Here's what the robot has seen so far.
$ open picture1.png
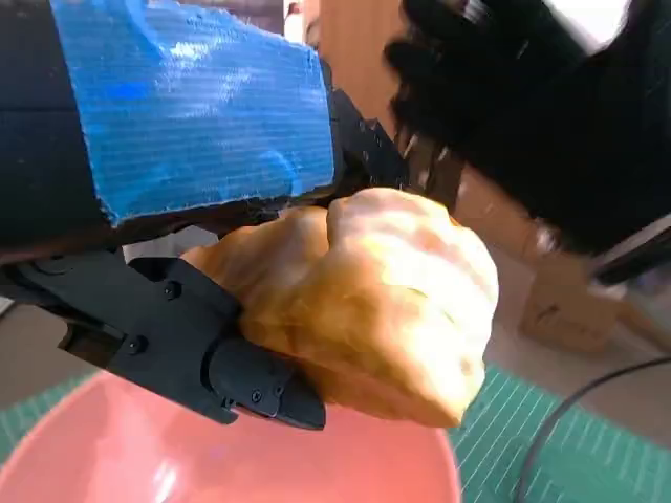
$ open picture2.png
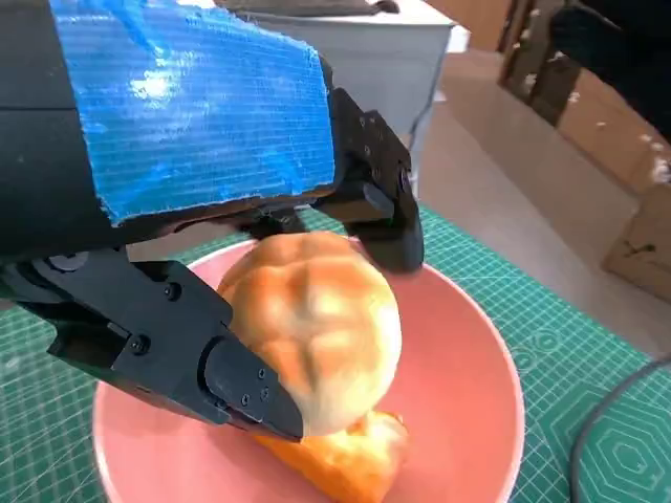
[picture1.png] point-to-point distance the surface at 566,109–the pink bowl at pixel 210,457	252 mm
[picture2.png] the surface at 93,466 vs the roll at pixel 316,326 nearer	the roll at pixel 316,326
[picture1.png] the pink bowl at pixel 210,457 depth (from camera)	241 mm
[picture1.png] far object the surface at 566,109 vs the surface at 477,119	the surface at 477,119
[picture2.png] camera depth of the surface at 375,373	131 mm
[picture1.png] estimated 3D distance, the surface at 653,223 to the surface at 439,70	101 mm
